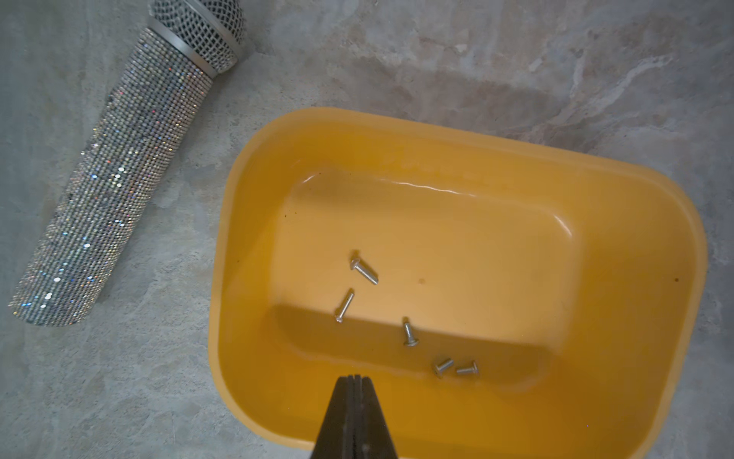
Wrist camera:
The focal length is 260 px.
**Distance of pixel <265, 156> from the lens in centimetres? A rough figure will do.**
13

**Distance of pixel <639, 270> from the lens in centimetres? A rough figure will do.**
15

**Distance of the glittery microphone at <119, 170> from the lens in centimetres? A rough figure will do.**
15

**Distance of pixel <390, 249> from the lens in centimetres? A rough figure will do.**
19

